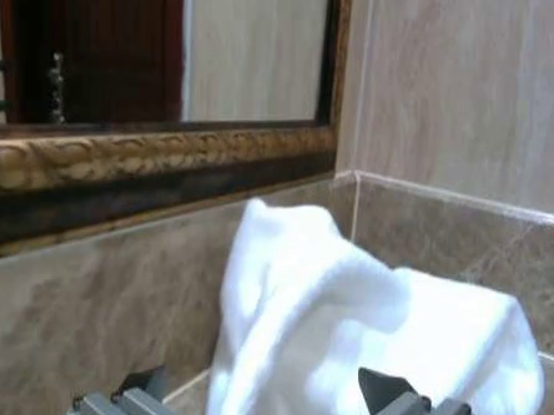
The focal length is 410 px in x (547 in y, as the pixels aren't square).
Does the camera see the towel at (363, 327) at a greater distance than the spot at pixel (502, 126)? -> no
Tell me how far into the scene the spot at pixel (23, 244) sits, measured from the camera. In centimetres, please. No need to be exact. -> 22 centimetres
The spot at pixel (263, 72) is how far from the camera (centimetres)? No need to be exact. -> 71 centimetres
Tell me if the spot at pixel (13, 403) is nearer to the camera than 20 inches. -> yes
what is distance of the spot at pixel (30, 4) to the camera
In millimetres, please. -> 1137 millimetres
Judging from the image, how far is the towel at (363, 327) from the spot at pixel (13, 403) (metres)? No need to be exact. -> 0.24 metres
